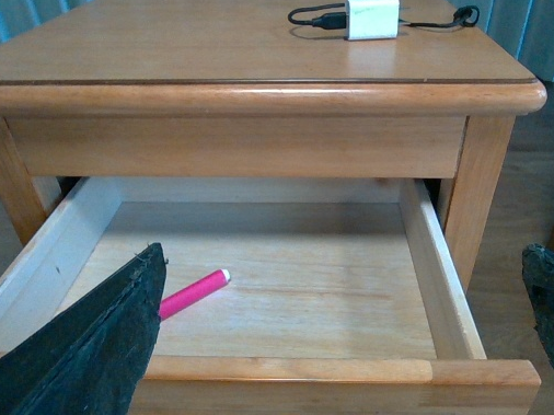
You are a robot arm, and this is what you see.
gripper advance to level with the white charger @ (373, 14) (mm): 331
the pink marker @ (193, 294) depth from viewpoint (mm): 401
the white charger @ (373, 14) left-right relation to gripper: right
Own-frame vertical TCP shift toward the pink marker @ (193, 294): down
